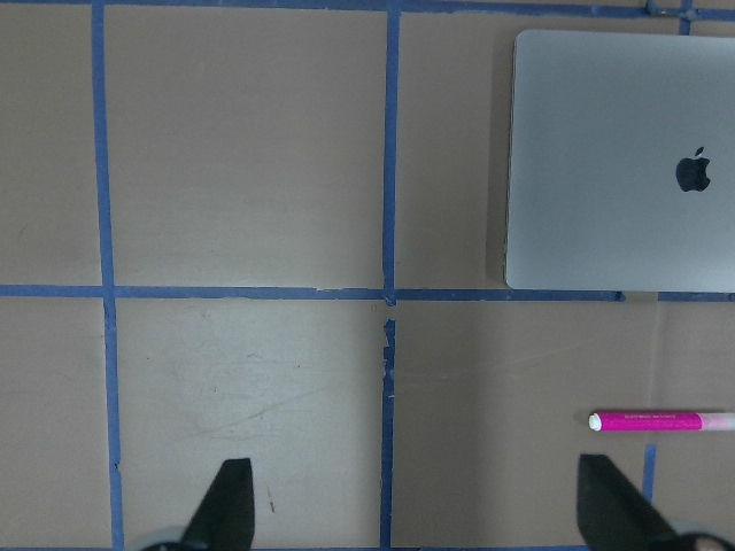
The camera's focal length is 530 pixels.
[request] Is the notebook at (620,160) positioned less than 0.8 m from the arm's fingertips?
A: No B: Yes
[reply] B
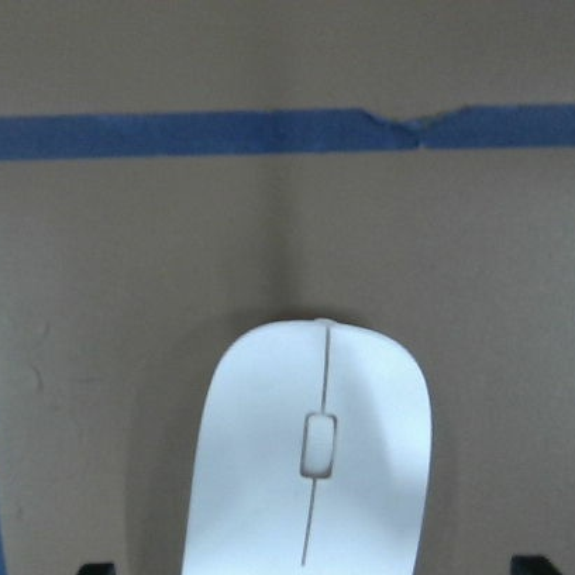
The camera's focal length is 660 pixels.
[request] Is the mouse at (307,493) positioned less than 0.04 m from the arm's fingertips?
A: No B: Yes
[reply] B
